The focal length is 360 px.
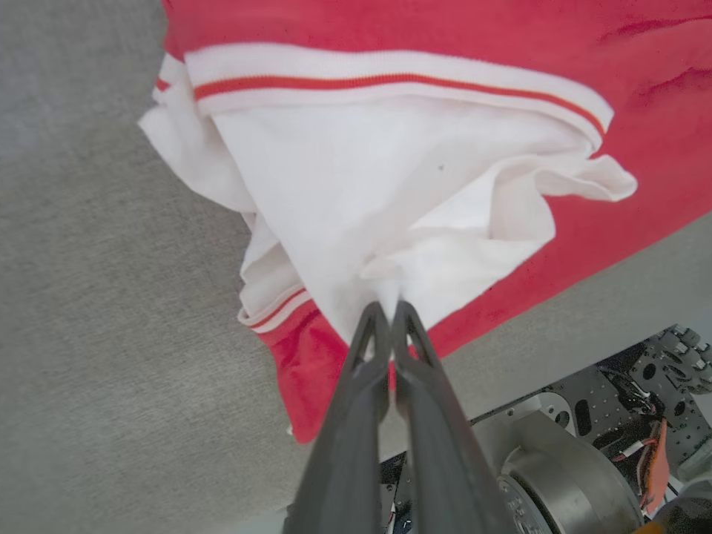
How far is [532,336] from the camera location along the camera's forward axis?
0.641 ft

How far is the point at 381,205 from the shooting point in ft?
0.430

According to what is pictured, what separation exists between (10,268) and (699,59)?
0.317m

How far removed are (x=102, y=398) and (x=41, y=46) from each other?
0.131 metres

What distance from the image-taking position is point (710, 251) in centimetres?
21.2

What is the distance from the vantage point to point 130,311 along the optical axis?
14.9 centimetres

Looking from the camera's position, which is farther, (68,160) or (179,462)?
(179,462)

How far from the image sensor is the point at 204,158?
0.424 feet

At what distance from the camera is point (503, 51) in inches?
5.61

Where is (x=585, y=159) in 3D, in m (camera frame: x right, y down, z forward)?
(0.101, -0.048, 0.150)

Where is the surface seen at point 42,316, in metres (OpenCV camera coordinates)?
(-0.117, 0.019, 0.144)

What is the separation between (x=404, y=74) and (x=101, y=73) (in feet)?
0.344

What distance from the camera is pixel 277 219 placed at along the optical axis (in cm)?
12.6

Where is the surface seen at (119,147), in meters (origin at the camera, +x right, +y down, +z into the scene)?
(-0.083, -0.042, 0.137)

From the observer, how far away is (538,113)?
0.479 feet

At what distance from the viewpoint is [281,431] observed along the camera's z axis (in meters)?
0.179

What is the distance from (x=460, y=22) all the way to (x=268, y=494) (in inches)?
9.36

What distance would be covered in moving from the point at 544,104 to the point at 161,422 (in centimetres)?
21.3

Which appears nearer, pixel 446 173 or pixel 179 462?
pixel 446 173

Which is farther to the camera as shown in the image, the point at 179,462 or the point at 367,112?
the point at 179,462

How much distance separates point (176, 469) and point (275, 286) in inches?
4.05
